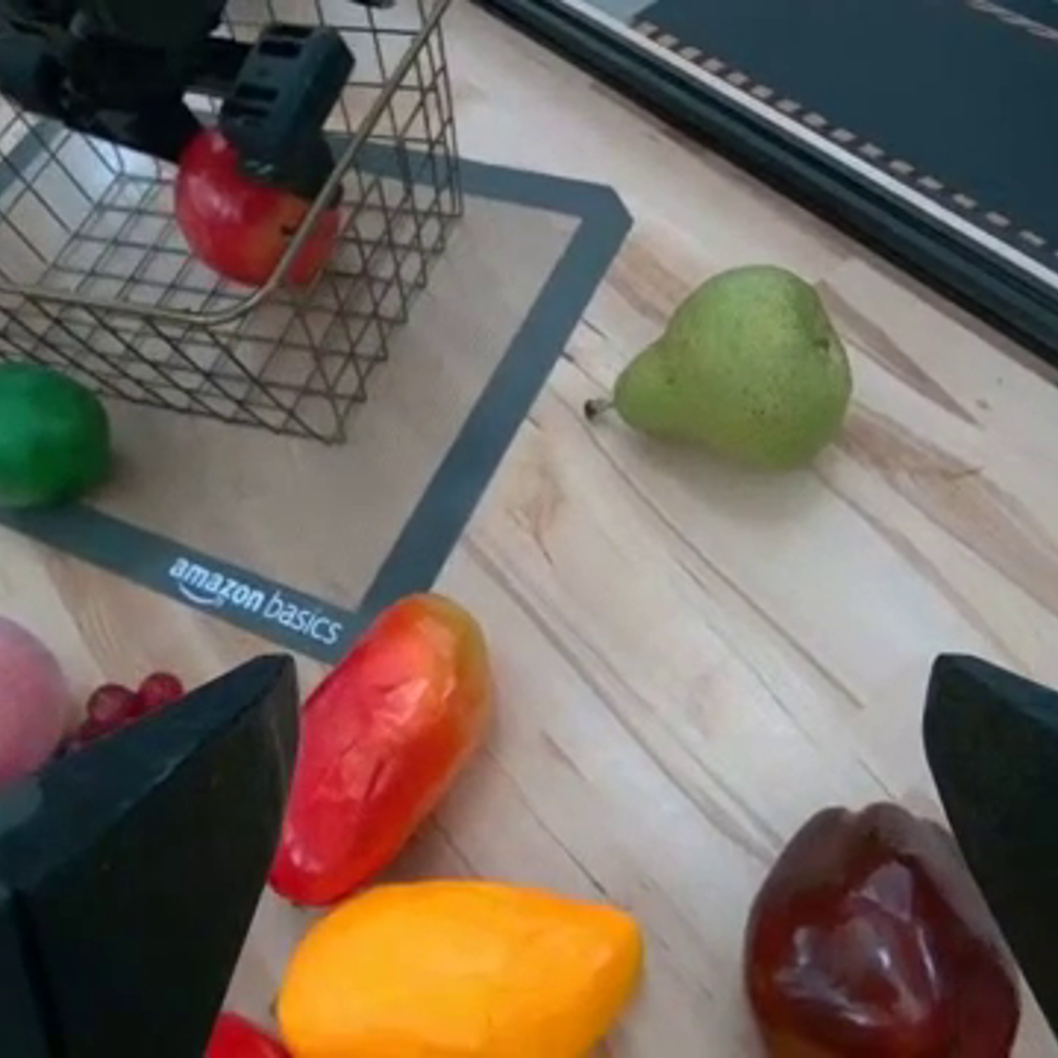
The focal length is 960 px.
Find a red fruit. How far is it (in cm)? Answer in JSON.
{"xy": [239, 218], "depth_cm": 43.4}
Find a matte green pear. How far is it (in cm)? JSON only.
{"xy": [736, 386], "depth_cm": 36.7}
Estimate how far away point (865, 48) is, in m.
1.80
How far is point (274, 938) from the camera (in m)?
0.35
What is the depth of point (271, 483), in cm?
45.2
